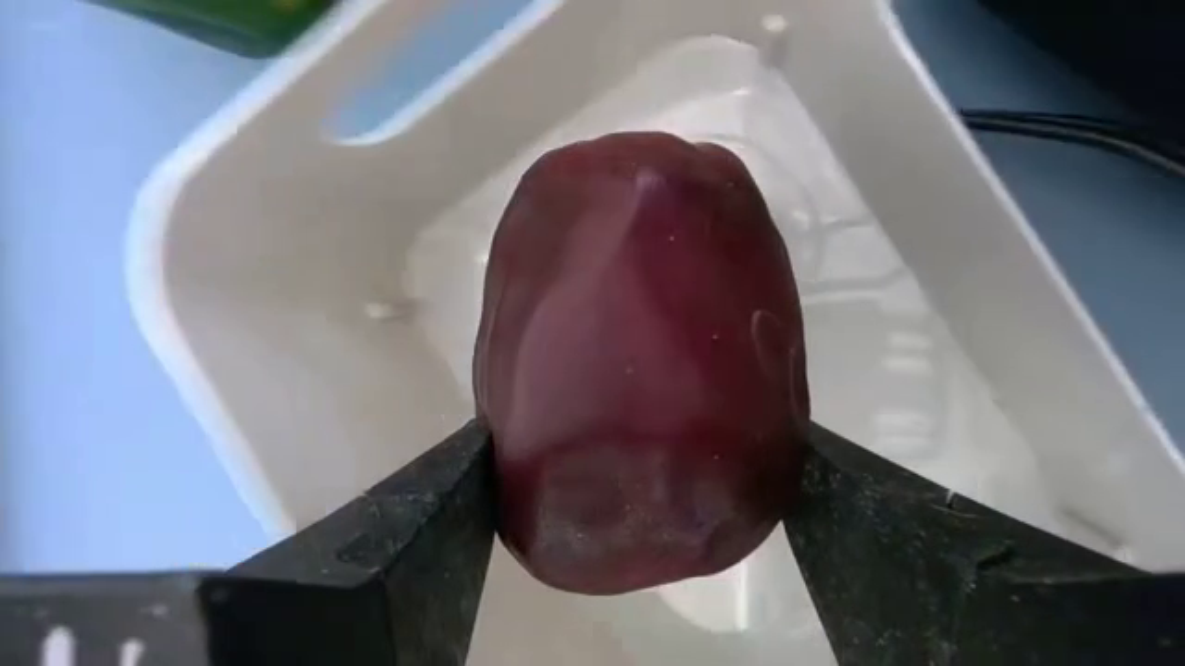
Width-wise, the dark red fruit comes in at 5 cm.
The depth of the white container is 14 cm.
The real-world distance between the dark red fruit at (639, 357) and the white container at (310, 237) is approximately 10 cm.
